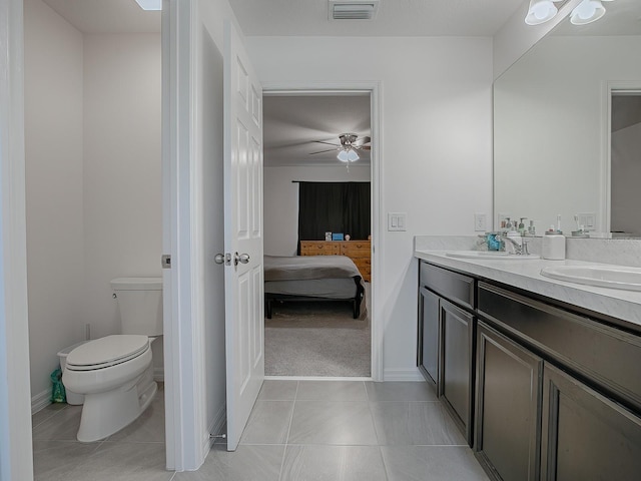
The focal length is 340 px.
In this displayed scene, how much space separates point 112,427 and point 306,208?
5.64m

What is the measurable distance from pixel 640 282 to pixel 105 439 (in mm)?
2279

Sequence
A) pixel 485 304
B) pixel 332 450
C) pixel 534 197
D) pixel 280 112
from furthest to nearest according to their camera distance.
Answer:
pixel 280 112
pixel 534 197
pixel 332 450
pixel 485 304

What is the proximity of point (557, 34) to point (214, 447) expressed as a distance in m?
2.63

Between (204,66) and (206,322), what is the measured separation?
1176 millimetres

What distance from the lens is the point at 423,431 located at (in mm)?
1726

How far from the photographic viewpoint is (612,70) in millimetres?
1441

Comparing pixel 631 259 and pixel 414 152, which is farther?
pixel 414 152

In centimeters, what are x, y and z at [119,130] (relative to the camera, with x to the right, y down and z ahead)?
(-135, -73, 230)

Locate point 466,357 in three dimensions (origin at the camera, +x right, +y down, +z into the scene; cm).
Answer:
(64, 51, 150)

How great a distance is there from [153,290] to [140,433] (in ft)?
2.66

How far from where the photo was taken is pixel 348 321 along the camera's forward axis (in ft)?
12.6

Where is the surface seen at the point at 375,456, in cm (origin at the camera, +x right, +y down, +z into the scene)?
(24, 97, 154)

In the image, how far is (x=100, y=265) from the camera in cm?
233

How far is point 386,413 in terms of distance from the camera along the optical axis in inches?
75.1

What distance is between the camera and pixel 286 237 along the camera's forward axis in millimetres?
7121

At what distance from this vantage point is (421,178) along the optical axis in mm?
2309

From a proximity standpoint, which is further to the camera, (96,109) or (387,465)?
(96,109)

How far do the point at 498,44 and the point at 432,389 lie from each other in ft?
7.33

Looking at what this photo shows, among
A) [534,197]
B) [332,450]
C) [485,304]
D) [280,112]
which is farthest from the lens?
[280,112]

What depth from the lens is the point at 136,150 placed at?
7.61 ft

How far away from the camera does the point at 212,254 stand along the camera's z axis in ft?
5.50

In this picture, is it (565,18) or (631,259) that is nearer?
(631,259)
